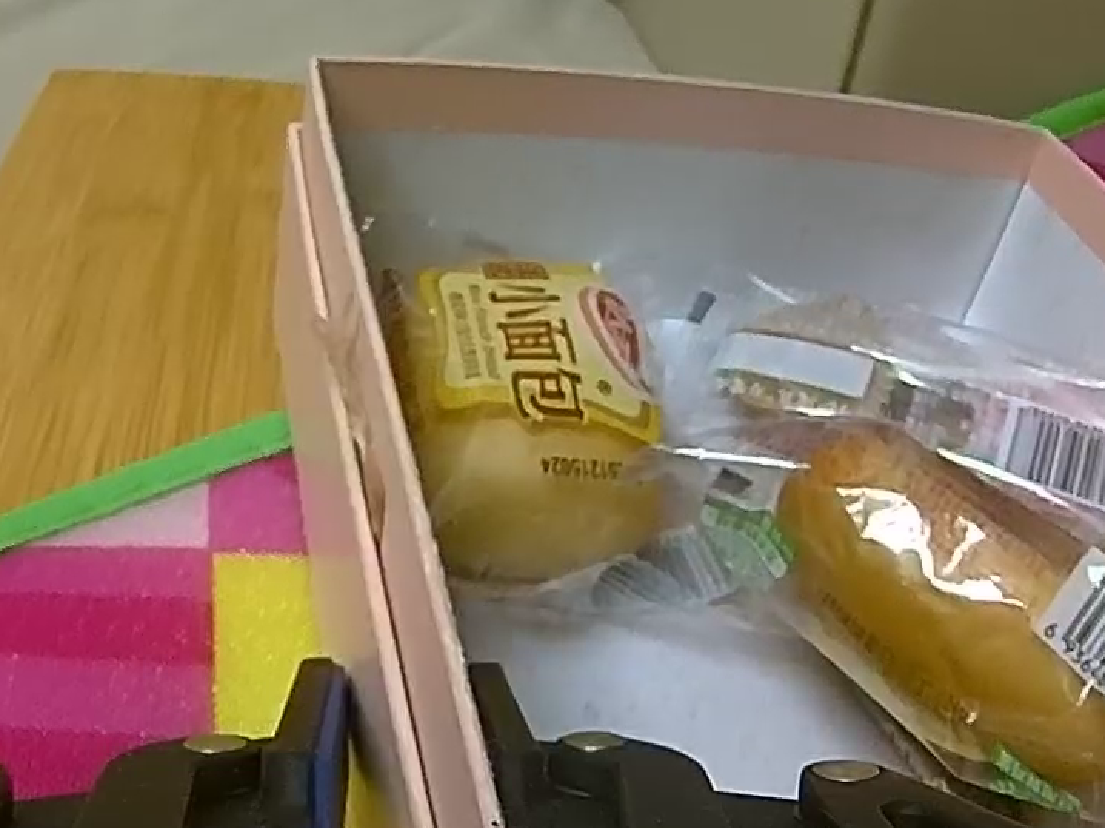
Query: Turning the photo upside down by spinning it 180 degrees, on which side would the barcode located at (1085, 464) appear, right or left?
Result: left
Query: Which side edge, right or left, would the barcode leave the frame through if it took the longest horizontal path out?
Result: left
